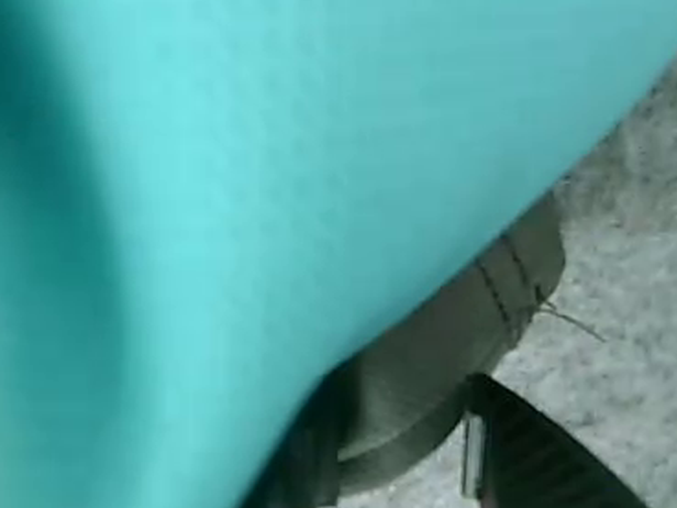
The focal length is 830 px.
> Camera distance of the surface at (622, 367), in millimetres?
168 millimetres, roughly.
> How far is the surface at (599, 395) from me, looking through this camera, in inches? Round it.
Approximately 7 inches.
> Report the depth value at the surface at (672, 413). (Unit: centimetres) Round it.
Estimated at 18 centimetres.
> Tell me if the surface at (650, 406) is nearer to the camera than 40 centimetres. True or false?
True
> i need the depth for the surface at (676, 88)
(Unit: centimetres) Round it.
Maybe 14 centimetres.
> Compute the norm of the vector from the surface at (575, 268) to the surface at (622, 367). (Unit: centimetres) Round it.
~3 centimetres
